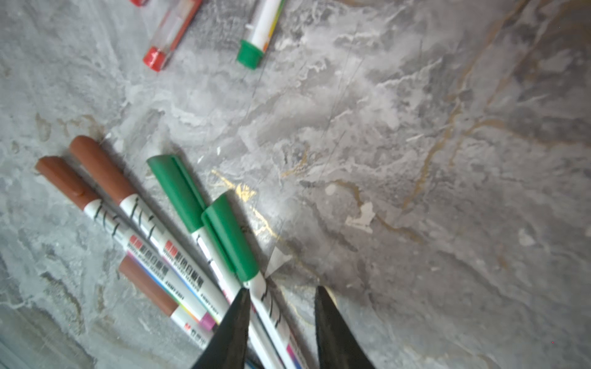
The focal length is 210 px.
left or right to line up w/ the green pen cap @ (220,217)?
Left.
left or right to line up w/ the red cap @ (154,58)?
Left.
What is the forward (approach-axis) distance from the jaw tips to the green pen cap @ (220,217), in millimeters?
Roughly 19 millimeters.
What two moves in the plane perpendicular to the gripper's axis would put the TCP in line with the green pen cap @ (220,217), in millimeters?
Left by 31 millimeters, then up by 29 millimeters.
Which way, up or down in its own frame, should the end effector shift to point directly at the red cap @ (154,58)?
Up.
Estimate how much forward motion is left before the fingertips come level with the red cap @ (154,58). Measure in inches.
Roughly 1.9 inches.
